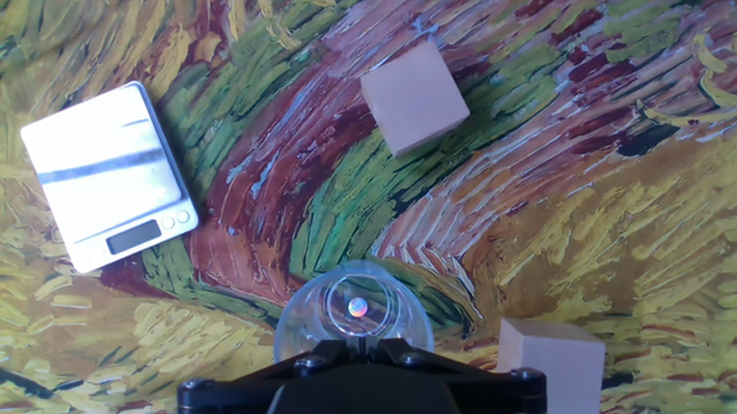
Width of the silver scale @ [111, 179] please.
My estimate is 0.103m.
